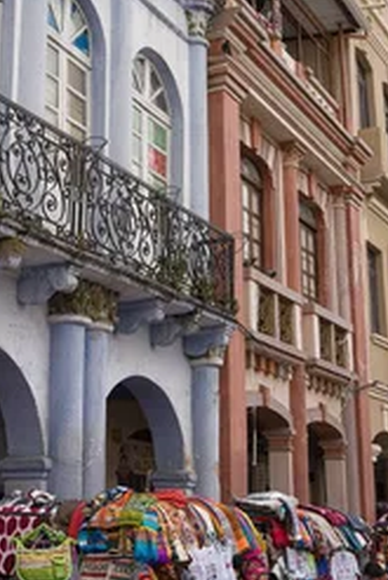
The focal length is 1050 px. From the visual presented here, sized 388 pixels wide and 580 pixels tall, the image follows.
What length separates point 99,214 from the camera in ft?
36.3

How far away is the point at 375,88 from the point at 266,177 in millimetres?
6924

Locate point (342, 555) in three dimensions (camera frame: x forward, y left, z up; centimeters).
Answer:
(1144, -156, -281)

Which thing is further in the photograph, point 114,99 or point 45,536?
point 114,99

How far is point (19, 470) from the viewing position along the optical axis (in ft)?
34.2

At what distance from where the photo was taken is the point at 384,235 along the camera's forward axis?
23303 mm

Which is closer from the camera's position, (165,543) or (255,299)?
(165,543)

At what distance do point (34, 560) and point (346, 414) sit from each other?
1276 centimetres

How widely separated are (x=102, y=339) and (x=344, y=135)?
33.8 ft

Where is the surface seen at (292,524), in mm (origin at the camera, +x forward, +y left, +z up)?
(10528, -957, -2301)

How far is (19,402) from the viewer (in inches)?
415

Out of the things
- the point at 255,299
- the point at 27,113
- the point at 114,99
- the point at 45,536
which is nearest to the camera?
the point at 45,536

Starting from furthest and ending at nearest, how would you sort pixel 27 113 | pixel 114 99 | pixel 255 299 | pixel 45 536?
1. pixel 255 299
2. pixel 114 99
3. pixel 27 113
4. pixel 45 536

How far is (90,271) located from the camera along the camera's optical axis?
35.1 ft

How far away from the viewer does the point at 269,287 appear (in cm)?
1664

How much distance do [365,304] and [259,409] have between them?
513 cm

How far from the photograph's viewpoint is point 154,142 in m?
13.9

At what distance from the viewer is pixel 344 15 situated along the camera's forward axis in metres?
20.7

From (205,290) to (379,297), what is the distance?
10610 millimetres

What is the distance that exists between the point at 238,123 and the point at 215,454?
5492 millimetres

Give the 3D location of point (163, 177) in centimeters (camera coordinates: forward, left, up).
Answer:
(1403, 41, 151)

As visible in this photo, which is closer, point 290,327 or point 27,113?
point 27,113

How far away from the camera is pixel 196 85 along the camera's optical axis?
14.7 metres
